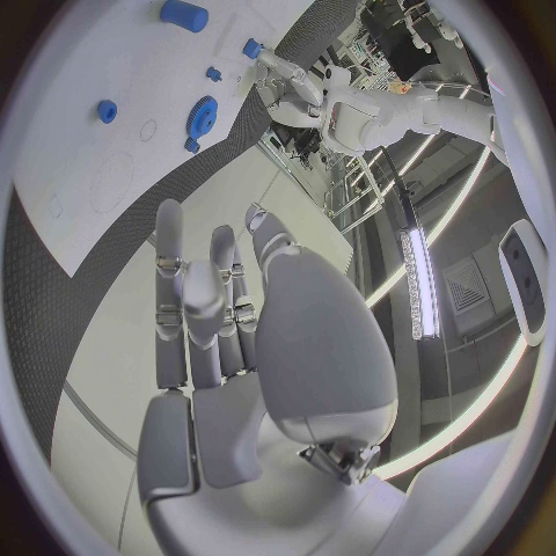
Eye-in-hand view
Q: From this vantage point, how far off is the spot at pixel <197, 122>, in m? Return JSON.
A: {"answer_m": 0.176}
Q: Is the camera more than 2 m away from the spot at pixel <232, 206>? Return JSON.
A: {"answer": false}
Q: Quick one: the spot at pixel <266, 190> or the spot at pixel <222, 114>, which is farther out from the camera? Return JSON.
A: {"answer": "spot at pixel <266, 190>"}
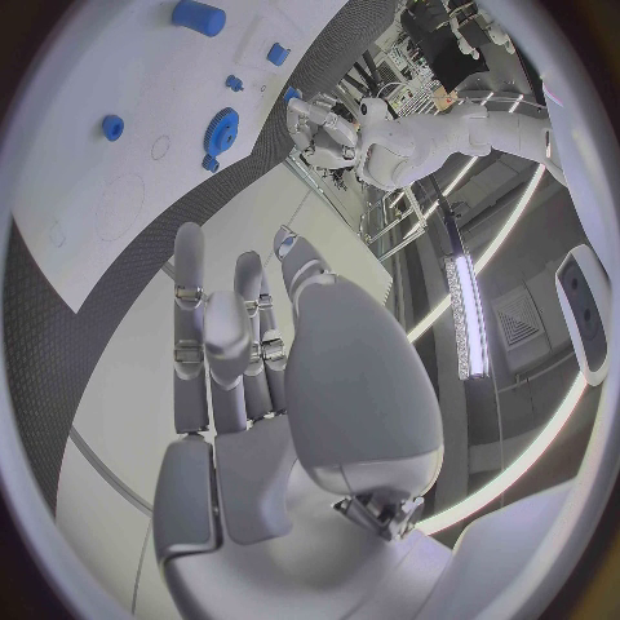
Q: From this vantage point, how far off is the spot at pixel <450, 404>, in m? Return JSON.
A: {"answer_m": 1.593}
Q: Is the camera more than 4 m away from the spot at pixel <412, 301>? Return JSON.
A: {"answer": false}
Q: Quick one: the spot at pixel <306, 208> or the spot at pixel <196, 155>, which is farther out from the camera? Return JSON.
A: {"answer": "spot at pixel <306, 208>"}
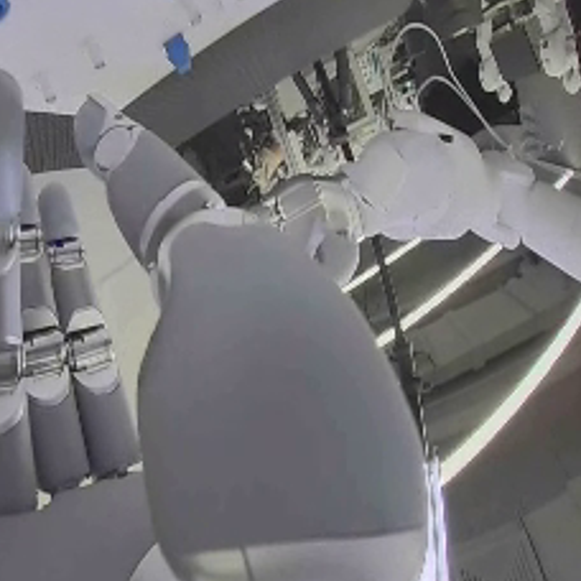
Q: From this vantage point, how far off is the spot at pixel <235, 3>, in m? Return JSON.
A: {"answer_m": 0.253}
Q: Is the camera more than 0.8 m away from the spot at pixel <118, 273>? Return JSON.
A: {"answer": true}
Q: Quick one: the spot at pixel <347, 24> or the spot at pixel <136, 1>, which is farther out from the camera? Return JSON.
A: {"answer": "spot at pixel <347, 24>"}
